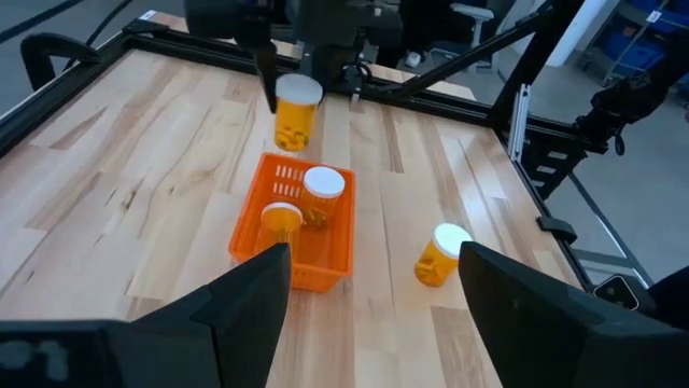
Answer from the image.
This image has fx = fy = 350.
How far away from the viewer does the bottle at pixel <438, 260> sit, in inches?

about 14.8 in

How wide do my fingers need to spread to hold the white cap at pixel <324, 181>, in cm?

about 4.5 cm

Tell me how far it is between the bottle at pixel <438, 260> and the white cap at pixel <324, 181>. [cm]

about 15.1 cm

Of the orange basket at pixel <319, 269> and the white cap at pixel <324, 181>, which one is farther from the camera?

the white cap

